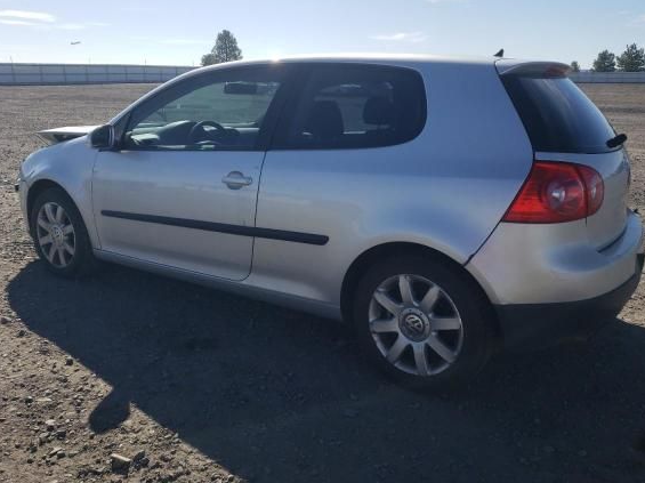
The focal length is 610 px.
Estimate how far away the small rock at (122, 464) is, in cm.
255.9
